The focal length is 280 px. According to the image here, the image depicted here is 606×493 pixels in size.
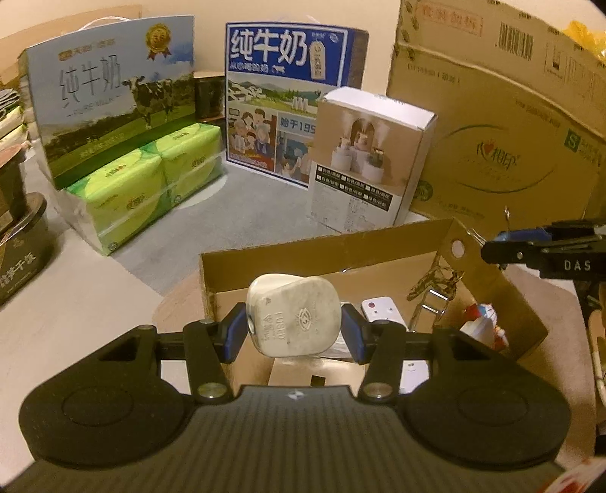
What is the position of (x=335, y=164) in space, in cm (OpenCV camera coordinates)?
(5.0, -9.8, 35.0)

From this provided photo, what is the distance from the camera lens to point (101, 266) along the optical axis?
313 millimetres

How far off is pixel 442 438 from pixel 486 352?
4.1 centimetres

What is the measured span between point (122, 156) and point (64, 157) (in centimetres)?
9.5

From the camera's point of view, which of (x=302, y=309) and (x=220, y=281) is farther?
(x=220, y=281)

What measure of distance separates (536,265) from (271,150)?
0.434 m

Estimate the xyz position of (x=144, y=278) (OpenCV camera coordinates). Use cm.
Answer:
(-18.5, 4.6, 31.0)

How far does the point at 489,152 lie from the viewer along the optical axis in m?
0.341

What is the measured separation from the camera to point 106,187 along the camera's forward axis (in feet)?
0.950

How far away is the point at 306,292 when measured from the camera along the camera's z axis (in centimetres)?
14.1

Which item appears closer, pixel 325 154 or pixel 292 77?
pixel 325 154

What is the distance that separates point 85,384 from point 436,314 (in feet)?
1.128

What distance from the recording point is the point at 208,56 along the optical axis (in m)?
1.078

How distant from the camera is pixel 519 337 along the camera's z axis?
0.246 m

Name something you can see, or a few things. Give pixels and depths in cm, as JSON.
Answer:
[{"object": "white product box", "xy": [369, 159], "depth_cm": 31.9}, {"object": "white fused plug", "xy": [294, 317], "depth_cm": 13.9}, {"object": "shallow cardboard tray", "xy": [273, 254], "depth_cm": 29.0}, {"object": "white remote", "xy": [381, 309], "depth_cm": 29.3}, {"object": "large cardboard box", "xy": [500, 144], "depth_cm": 32.4}, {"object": "small figurine", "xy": [483, 322], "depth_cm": 22.7}]

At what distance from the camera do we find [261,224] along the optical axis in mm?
406

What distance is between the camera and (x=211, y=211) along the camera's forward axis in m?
0.420

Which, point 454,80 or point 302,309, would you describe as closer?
point 302,309
